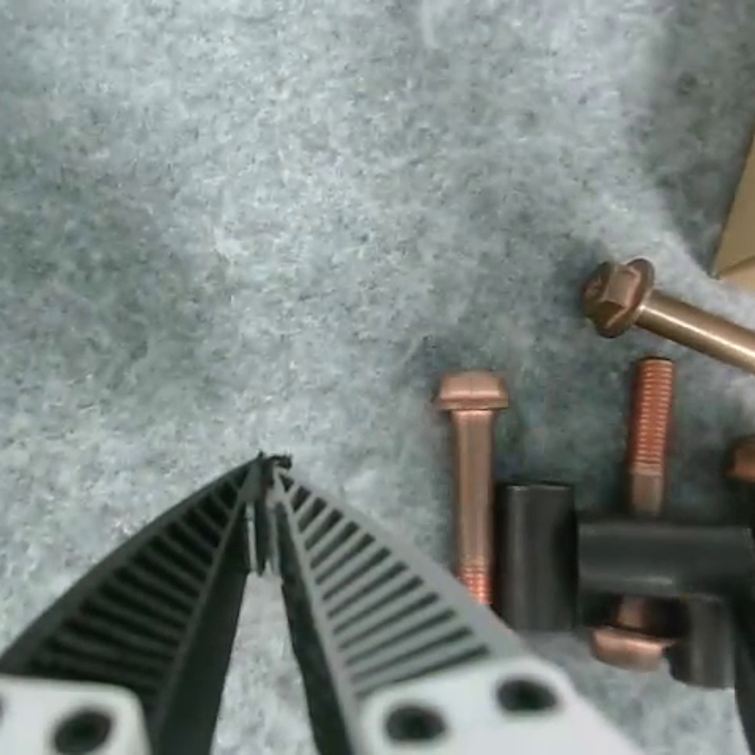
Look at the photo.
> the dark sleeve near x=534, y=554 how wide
About 0.019 m
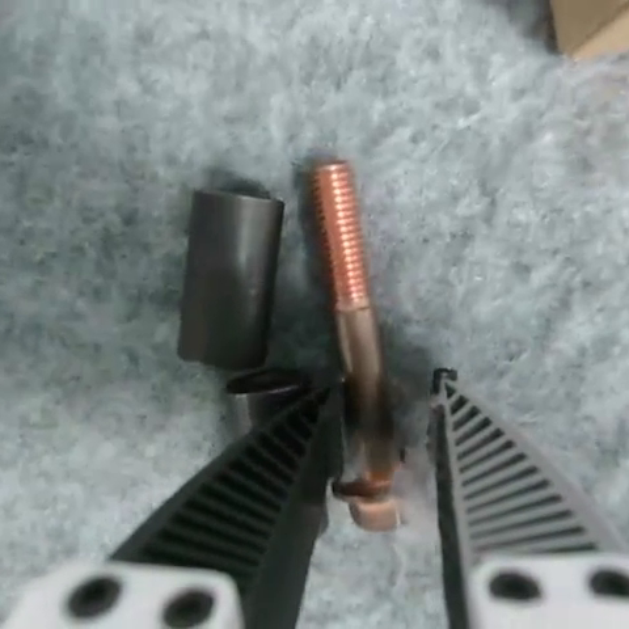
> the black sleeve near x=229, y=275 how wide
About 0.017 m
